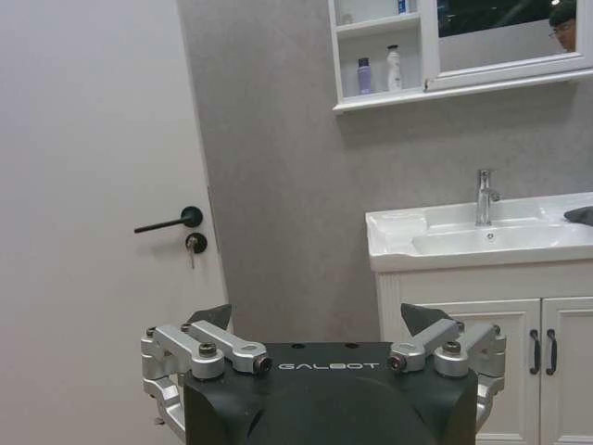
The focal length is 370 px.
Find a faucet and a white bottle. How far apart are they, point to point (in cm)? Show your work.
Faucet: pixel (488, 195), depth ≈ 117.7 cm
White bottle: pixel (394, 81), depth ≈ 117.2 cm
Gap across the image ≈ 47.8 cm
Depth gap = 117.7 − 117.2 = 0.5 cm
Distance = √(gap across the image² + depth gap²) = √(47.8² + 0.5²) = 47.8 cm
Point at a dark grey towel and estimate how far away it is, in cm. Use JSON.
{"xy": [579, 217], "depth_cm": 112.5}
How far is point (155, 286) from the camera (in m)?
0.865
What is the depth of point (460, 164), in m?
1.250
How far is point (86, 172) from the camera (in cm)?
81.6
